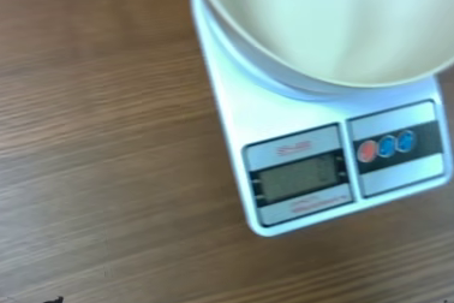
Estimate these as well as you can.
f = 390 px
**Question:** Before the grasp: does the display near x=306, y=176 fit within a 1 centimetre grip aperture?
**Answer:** no

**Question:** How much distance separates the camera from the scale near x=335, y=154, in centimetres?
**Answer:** 25.9

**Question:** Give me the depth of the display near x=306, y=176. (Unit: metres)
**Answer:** 0.257

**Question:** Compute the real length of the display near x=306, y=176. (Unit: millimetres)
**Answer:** 51

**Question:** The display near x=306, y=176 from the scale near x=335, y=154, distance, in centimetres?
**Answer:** 2.4

